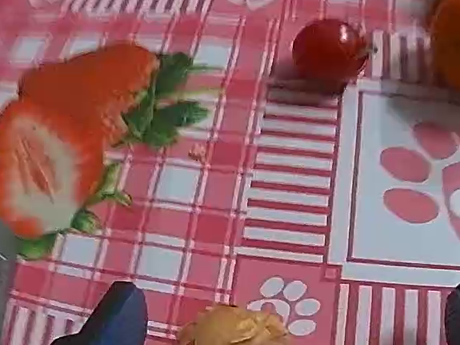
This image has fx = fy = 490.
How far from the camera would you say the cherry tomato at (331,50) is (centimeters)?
15.7cm
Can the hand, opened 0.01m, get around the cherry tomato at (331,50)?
nope
